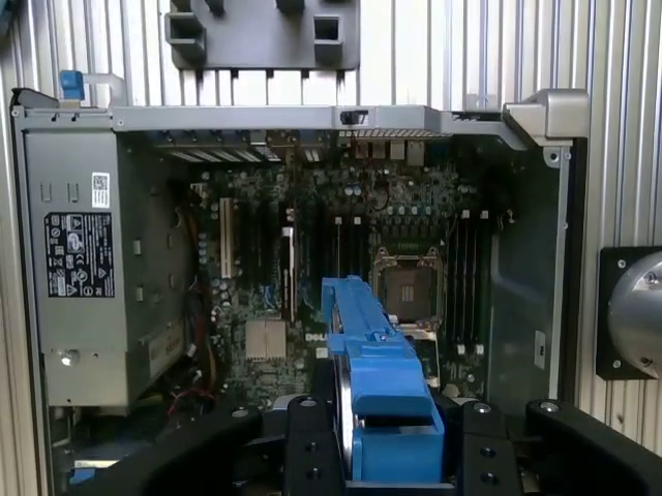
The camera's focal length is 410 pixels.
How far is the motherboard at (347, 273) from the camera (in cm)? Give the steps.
Actual span ≈ 32.1 cm
Opposite edges: (195, 282), (489, 265)
Span in the image = √((489 − 195)² + (282 − 265)²) = 294 px
Depth = focal length × actual span / span in the image = 410 × 32.1 / 294 = 44.8 cm
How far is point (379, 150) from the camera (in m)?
0.419
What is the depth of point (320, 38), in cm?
43.0
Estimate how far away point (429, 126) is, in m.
0.291
